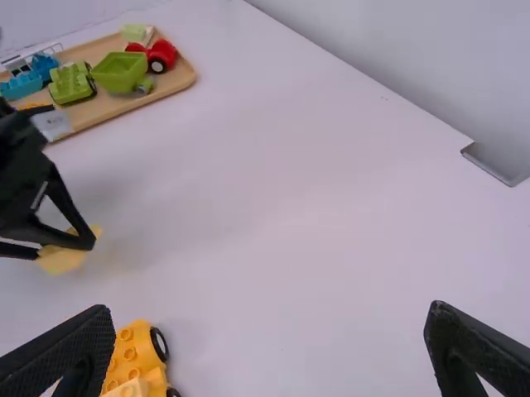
[INFO] the pale yellow block @ 55,260 L-R distance from jaws: 7 in to the left
[INFO] forward reach from the jaw tips to the pale yellow block @ 55,260: 6 in
